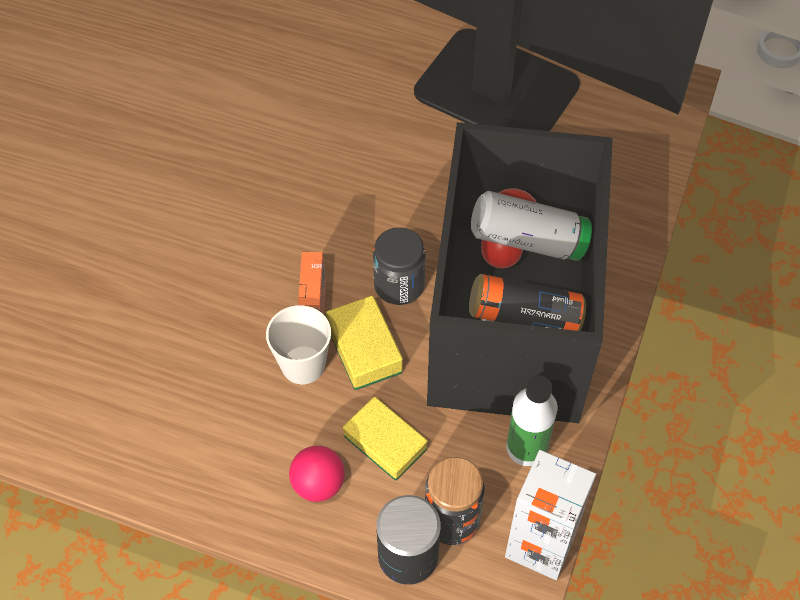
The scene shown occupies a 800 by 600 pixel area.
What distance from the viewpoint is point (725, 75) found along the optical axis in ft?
8.908

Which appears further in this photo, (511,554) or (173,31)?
(173,31)

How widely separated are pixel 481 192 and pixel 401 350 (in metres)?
0.244

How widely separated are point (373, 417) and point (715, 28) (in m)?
1.460

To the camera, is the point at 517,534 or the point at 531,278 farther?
the point at 531,278

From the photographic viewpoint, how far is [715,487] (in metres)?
2.216

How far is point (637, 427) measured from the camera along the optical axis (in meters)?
2.280

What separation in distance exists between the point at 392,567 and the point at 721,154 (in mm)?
1523

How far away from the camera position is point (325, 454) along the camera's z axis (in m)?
1.485

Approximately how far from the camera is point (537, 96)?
185.4 cm

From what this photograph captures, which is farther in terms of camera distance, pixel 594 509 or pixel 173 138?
pixel 594 509

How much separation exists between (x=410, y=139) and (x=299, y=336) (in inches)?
15.26

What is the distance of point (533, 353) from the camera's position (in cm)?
143.6

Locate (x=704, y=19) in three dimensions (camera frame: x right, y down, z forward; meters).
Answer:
(0.388, -0.357, 1.540)

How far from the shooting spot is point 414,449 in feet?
5.012

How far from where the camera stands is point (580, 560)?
7.038 ft

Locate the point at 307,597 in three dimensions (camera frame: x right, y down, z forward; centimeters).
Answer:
(-16.2, 51.9, 211.2)
